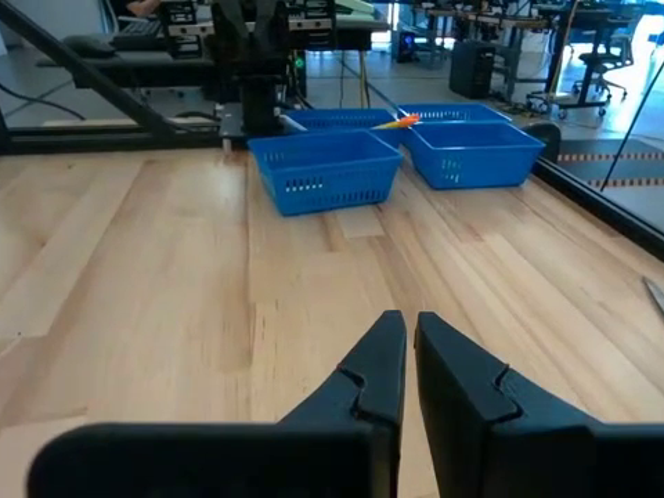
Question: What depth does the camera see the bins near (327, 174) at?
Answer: 47.0 centimetres, roughly.

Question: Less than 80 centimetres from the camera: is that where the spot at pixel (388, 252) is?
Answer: Yes.

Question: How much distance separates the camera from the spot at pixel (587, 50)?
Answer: I'd say 442.9 centimetres.

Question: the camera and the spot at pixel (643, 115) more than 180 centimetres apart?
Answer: Yes.

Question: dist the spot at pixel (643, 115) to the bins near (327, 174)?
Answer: It's about 480.3 centimetres.

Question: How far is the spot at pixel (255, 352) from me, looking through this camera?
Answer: 31.0 centimetres, roughly.

